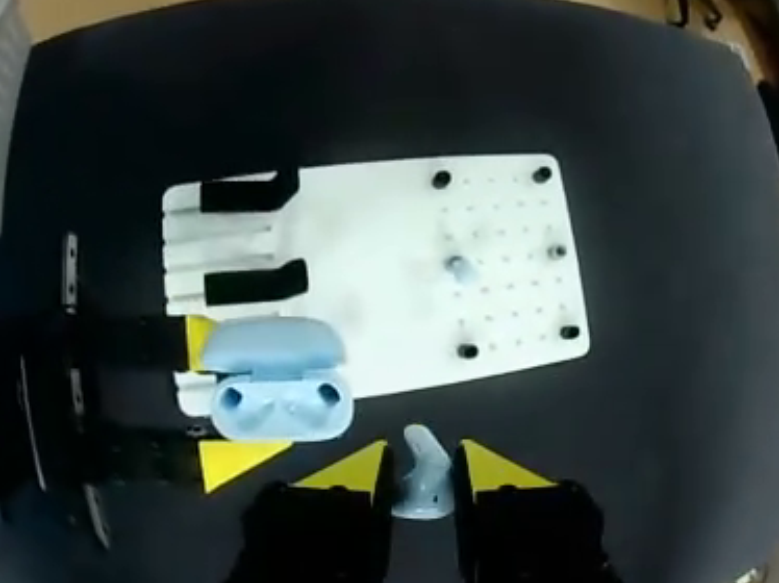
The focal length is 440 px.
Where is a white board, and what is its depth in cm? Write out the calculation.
Location: (375, 234)
Endpoints: (358, 164), (387, 392)
Span in pixels = sqrt((387 - 358)**2 + (392 - 164)**2) = 230 px
Actual span ~ 15.8 cm
Distance from the camera = focal length * actual span / span in pixels = 440 * 15.8 / 230 = 30.2 cm
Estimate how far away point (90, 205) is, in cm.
25.0
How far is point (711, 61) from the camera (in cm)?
42.1
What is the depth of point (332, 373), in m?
0.143
